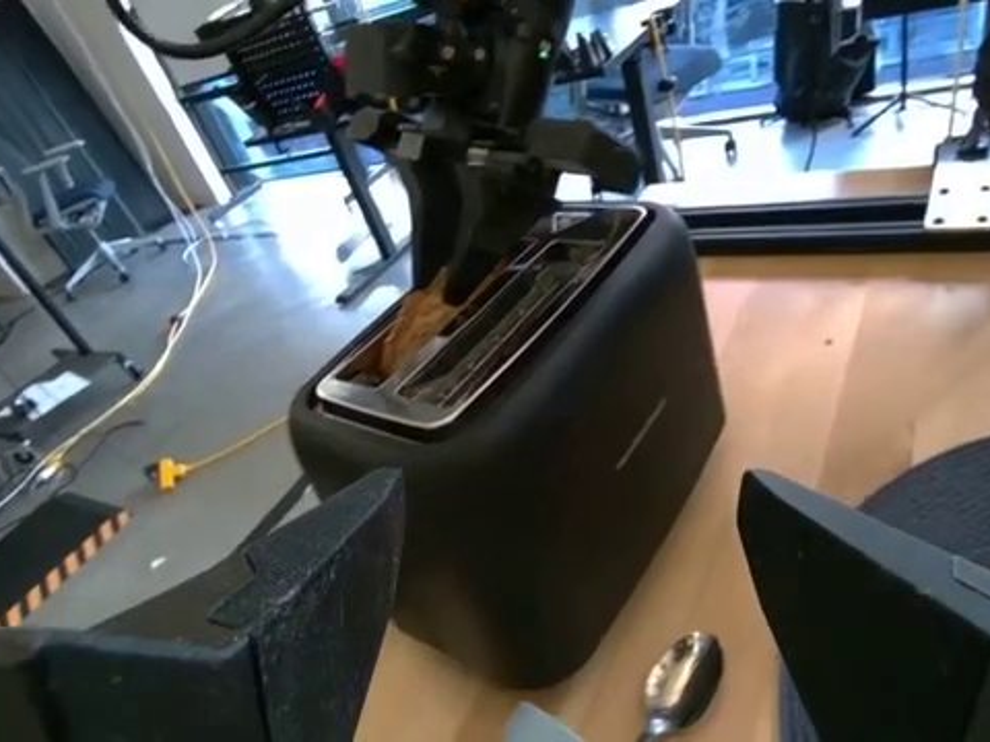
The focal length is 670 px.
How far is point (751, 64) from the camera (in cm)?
324.8
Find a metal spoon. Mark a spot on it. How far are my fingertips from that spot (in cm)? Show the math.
Where the fingertips would meet: at (569, 494), depth ≈ 11.0 cm
Metal spoon: at (681, 683), depth ≈ 32.3 cm
Ahead = object depth − fingertip depth = 32.3 − 11.0 = 21.3 cm
Right of the fingertips ≈ 7.5 cm
Down from the fingertips ≈ 13.0 cm
Distance = √(ahead² + right² + down²) = √(21.3² + 7.5² + 13.0²) = 26.1 cm
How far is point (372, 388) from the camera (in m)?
0.317
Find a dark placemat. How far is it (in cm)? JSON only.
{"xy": [966, 501], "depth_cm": 36.6}
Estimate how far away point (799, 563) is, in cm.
8.7
